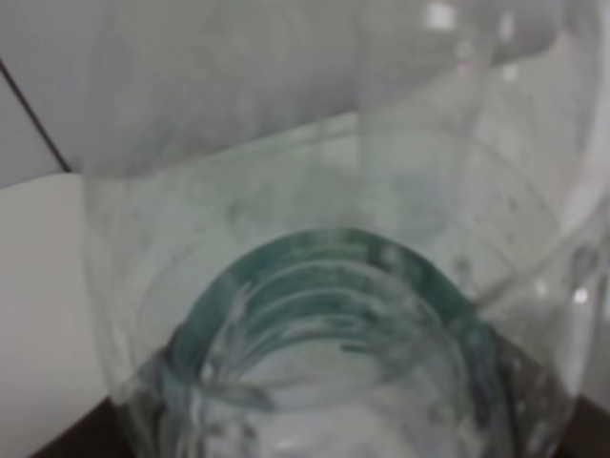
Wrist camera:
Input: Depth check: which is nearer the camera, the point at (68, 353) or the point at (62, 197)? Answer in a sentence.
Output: Looking at the point at (68, 353) and the point at (62, 197), the camera sits closer to the point at (68, 353).
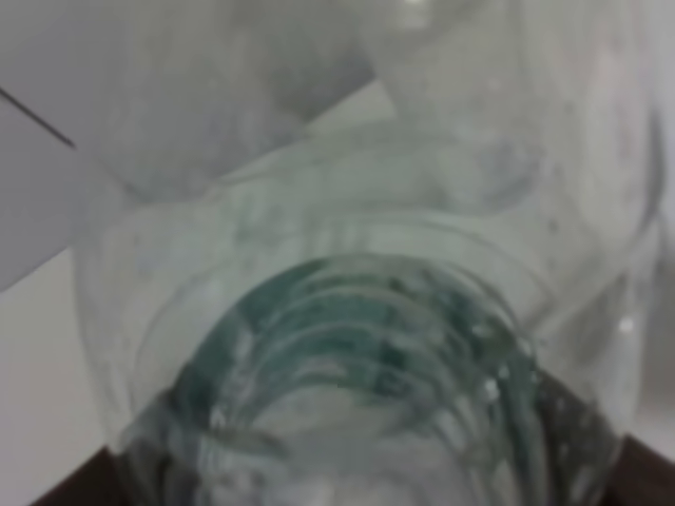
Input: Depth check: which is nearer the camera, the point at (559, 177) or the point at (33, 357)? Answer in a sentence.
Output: Looking at the point at (559, 177) and the point at (33, 357), the camera sits closer to the point at (559, 177).
